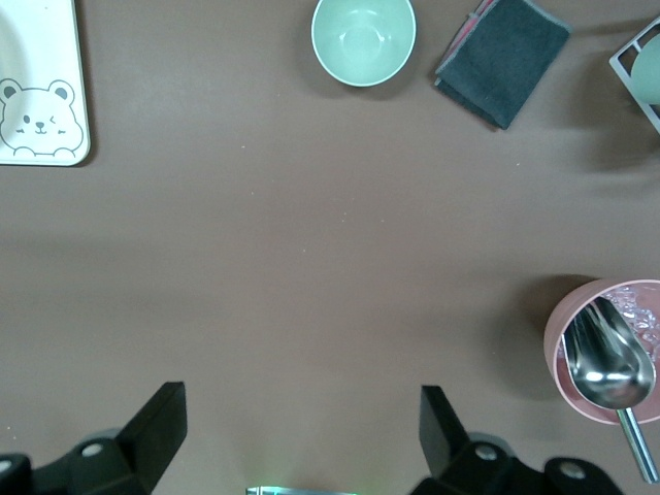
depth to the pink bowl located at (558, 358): 51.8 cm
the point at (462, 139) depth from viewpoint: 52.3 cm
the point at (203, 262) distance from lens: 57.2 cm
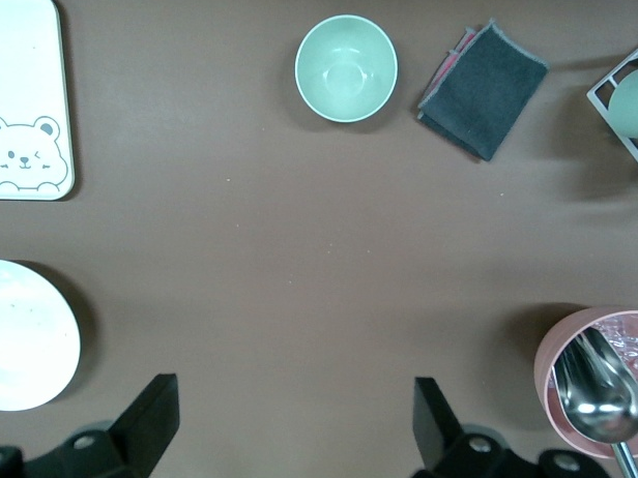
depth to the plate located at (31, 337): 58.4 cm
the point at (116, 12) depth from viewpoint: 51.3 cm
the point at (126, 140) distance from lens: 53.8 cm
